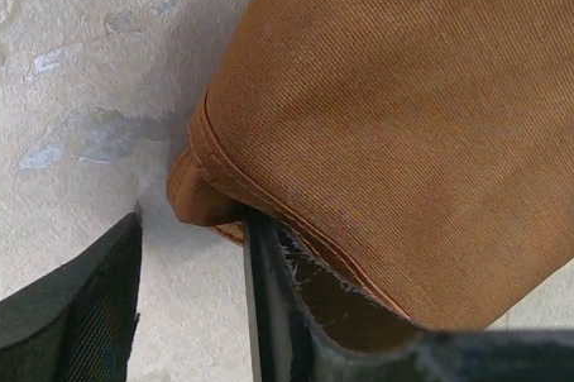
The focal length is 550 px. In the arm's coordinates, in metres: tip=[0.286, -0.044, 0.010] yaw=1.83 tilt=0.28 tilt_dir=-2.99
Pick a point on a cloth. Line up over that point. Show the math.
Cloth: pixel (487, 73)
Spot straight below the gripper: (200, 217)
Error right in the image ≈ 0.058 m
Error up in the image ≈ 0.053 m
Image right, in the arm's axes = (cos(yaw), sin(yaw)) = (cos(1.83), sin(1.83)) = (-0.256, 0.967)
Image up, in the arm's axes = (-sin(yaw), cos(yaw)) = (-0.967, -0.256)
Move = error right · image right + error up · image up = 0.058 · (-0.256, 0.967) + 0.053 · (-0.967, -0.256) = (-0.066, 0.043) m
Goal = tip + move = (0.286, -0.044) + (-0.066, 0.043) = (0.220, -0.001) m
Distance to move = √((-0.066)² + 0.043²) = 0.079 m
Already lined up (within 0.02 m)? 0.079 ≥ 0.02, so no
